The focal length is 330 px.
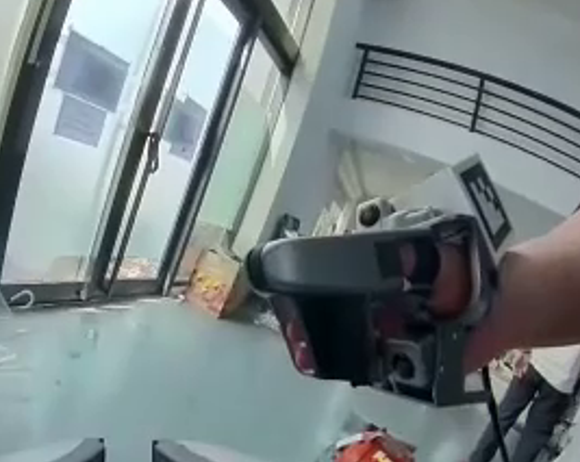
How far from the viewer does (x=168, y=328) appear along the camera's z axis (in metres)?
2.03

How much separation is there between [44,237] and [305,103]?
9.722 ft

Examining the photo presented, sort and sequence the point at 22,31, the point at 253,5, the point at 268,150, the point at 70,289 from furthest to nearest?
the point at 268,150
the point at 253,5
the point at 70,289
the point at 22,31

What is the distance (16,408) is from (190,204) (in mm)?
2052

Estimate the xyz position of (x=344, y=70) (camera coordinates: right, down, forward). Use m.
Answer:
(0.787, -2.027, 4.393)

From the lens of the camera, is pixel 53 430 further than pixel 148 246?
No

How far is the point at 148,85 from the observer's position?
1792mm

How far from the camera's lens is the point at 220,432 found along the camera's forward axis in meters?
1.24

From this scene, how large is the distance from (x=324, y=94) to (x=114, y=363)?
3664 millimetres

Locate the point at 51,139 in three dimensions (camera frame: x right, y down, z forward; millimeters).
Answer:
(-1104, -507, 1306)

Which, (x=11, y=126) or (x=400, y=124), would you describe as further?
(x=400, y=124)

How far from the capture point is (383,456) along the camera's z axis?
0.86 meters

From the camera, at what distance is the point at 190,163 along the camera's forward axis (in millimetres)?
2490

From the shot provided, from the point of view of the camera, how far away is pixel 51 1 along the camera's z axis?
1.04 meters

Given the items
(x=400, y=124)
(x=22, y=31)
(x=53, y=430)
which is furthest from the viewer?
(x=400, y=124)

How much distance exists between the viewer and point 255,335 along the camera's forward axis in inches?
106.01

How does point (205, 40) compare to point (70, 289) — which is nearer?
point (70, 289)

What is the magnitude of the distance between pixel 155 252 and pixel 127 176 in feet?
2.59

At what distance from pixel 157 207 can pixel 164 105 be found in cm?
72.8

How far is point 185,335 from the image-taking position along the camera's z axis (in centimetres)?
206.0

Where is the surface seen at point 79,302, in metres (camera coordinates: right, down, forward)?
(-1.269, 0.432, 1.698)

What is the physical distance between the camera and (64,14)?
3.771 ft

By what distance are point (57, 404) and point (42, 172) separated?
114.3 cm
